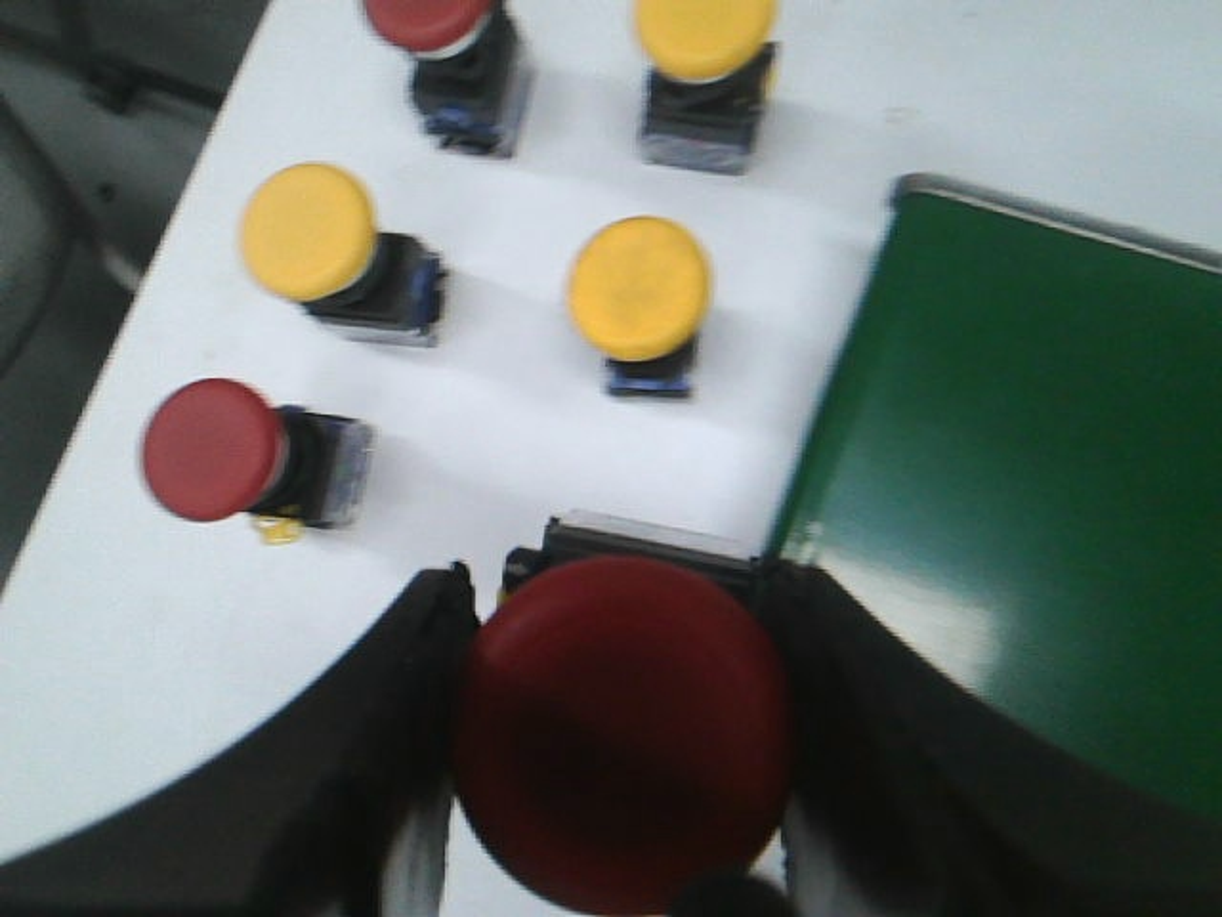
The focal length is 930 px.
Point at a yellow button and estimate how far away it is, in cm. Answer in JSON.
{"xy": [308, 224], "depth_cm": 25.3}
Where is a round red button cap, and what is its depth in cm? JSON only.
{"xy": [621, 734], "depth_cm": 10.1}
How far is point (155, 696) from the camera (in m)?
0.317
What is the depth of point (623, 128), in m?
0.327
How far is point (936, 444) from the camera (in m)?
0.231
